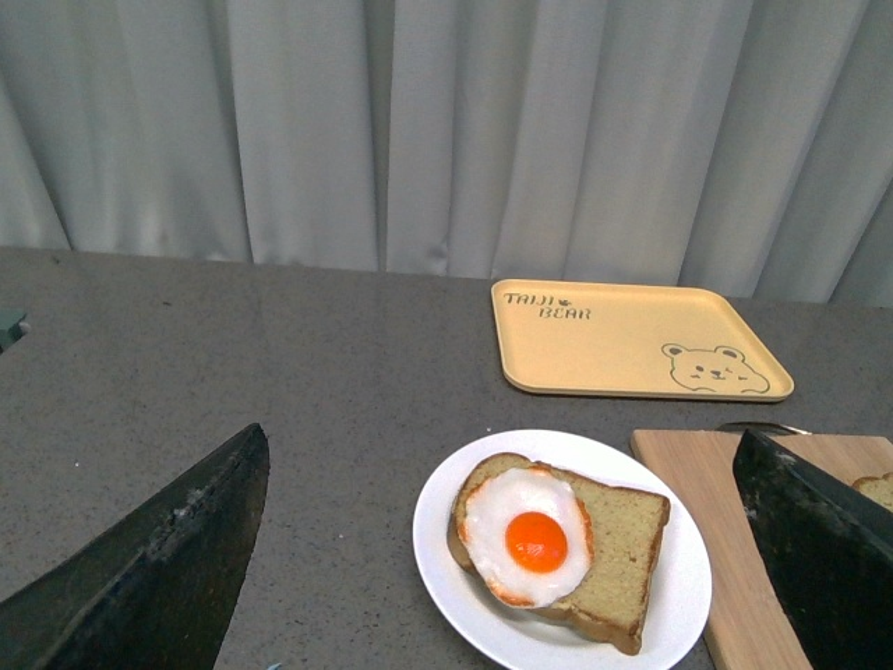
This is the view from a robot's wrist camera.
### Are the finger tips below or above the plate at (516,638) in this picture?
above

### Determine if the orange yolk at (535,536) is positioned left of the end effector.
no

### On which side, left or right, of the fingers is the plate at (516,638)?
right

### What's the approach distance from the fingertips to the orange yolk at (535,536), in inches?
6.3 inches

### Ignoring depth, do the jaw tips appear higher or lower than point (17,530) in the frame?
higher

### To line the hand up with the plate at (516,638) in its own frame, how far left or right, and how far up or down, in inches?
1.3 inches right and 9.7 inches down

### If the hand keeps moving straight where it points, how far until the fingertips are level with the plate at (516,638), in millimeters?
117 millimeters

